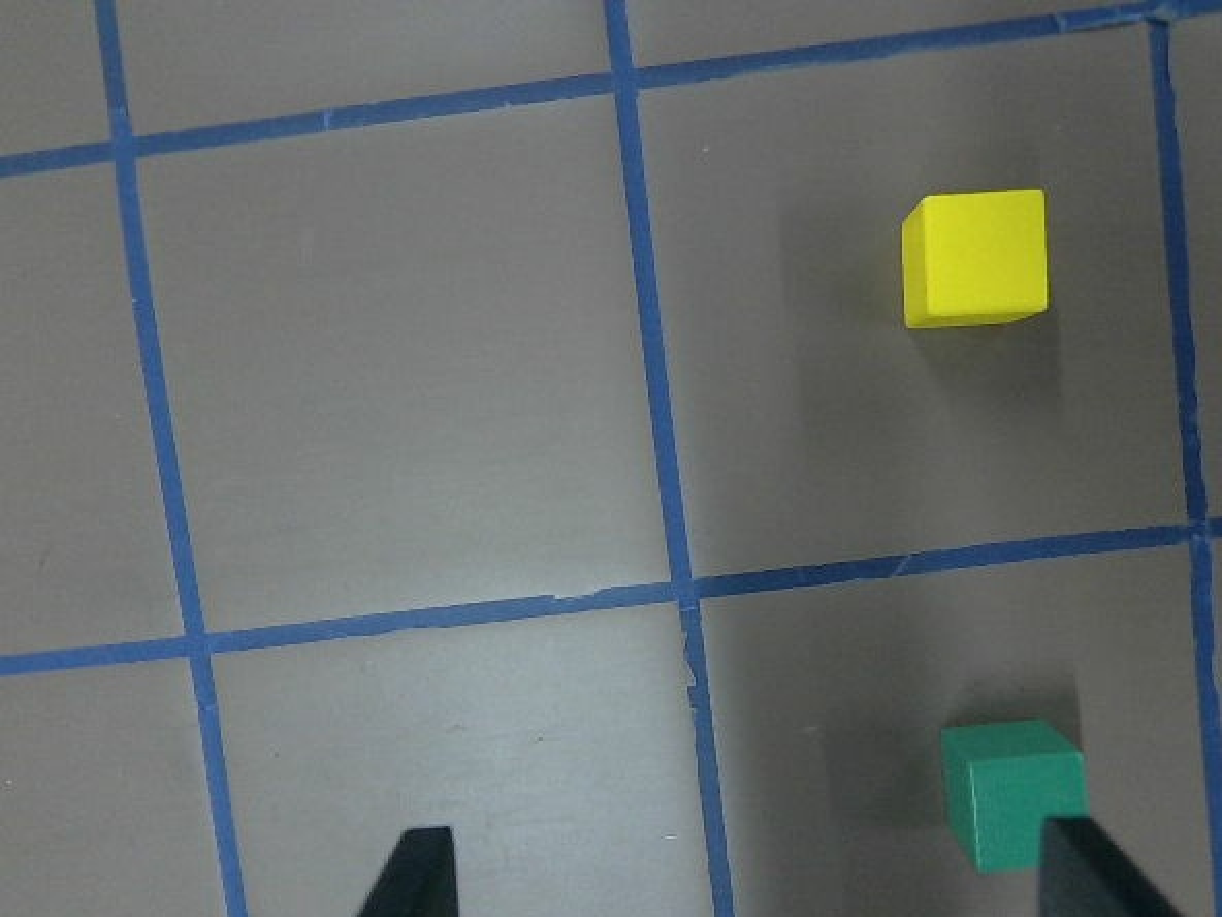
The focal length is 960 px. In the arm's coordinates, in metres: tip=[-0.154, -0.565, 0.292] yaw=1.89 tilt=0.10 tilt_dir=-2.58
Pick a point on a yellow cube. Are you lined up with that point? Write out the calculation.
Yellow cube: at (975, 259)
Where the gripper would land: (713, 609)
Error right in the image ~ 0.109 m
Error up in the image ~ 0.150 m
Image right, in the arm's axes = (cos(yaw), sin(yaw)) = (cos(1.89), sin(1.89)) = (-0.314, 0.949)
Image up, in the arm's axes = (-sin(yaw), cos(yaw)) = (-0.949, -0.314)
Move = error right * image right + error up * image up = 0.109 * (-0.314, 0.949) + 0.150 * (-0.949, -0.314) = (-0.177, 0.056) m
Target = tip + move = (-0.154, -0.565) + (-0.177, 0.056) = (-0.331, -0.509) m
Length of the move = sqrt((-0.177)**2 + 0.056**2) = 0.186 m
Lined up (within 0.02 m)? 0.186 >= 0.02, so no
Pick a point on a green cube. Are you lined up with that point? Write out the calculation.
Green cube: at (1014, 796)
Where the gripper would land: (713, 609)
Error right in the image ~ 0.126 m
Error up in the image ~ -0.075 m
Image right, in the arm's axes = (cos(yaw), sin(yaw)) = (cos(1.89), sin(1.89)) = (-0.314, 0.949)
Image up, in the arm's axes = (-sin(yaw), cos(yaw)) = (-0.949, -0.314)
Move = error right * image right + error up * image up = 0.126 * (-0.314, 0.949) + (-0.075) * (-0.949, -0.314) = (0.032, 0.143) m
Target = tip + move = (-0.154, -0.565) + (0.032, 0.143) = (-0.122, -0.422) m
Length of the move = sqrt(0.032**2 + 0.143**2) = 0.147 m
Lined up (within 0.02 m)? 0.147 >= 0.02, so no
